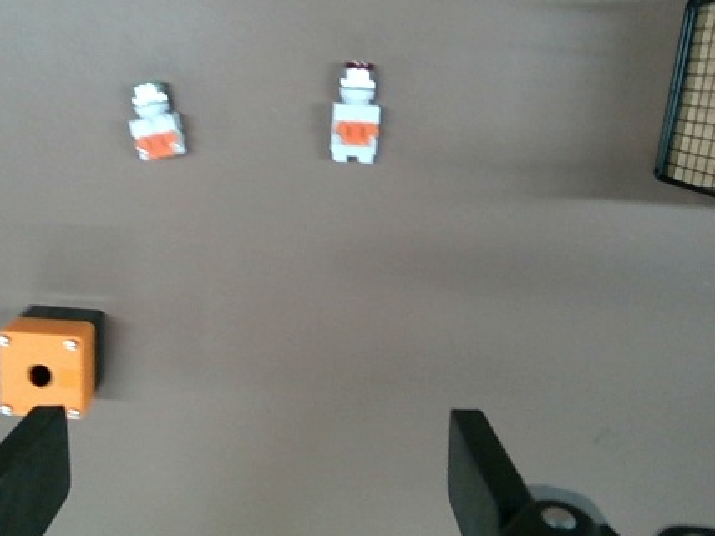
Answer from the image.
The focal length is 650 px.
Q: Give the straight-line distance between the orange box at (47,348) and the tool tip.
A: 17.5 in.
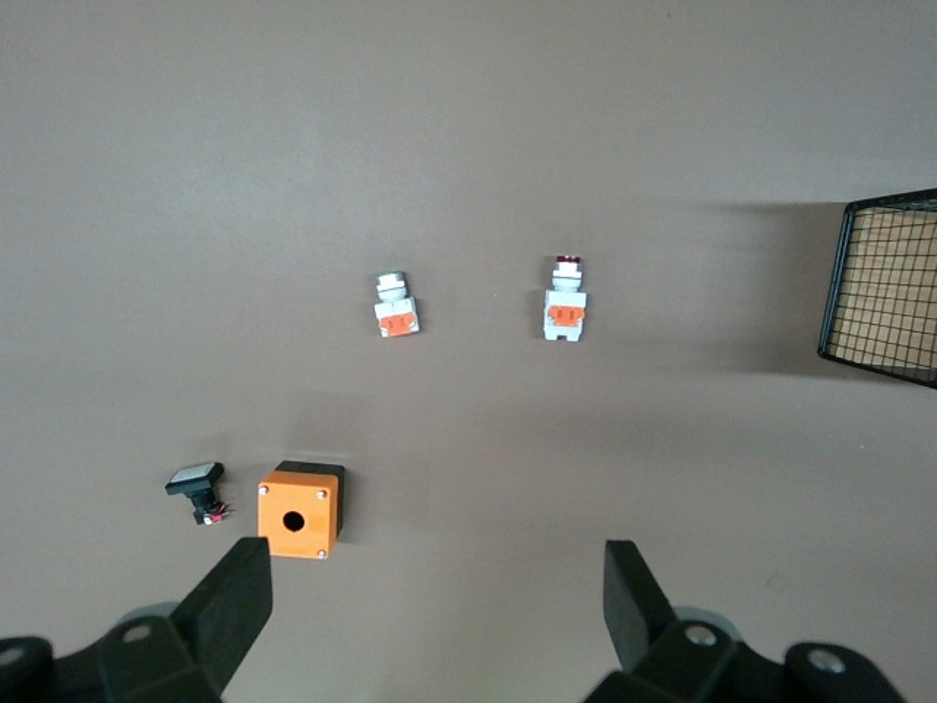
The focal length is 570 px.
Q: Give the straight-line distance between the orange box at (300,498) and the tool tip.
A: 17.4 in.
